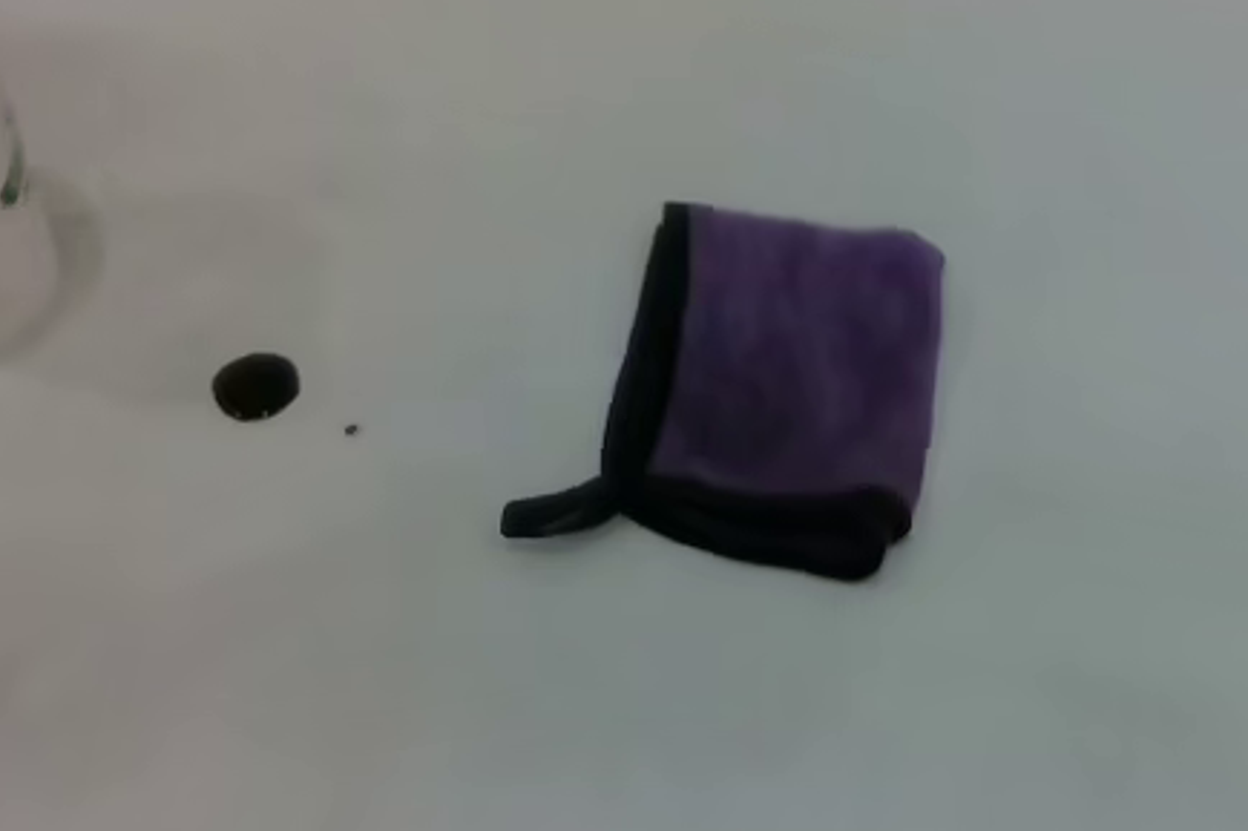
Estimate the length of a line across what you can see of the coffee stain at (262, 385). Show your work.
Actual size: about 2.7 cm
Edge pixels: (213, 398), (297, 377)
Apparent size = sqrt((297 - 213)^2 + (398 - 377)^2) = 87 px
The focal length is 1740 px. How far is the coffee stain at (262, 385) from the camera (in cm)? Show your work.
Distance from the camera = focal length * actual size / apparent size = 1740 * 2.7 / 87 = 54.0 cm
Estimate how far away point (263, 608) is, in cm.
54.3
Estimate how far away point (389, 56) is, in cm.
65.6
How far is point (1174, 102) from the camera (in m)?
0.674
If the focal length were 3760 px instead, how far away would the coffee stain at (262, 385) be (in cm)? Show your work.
Distance from the camera = focal length * actual size / apparent size = 3760 * 2.7 / 87 = 116.7 cm
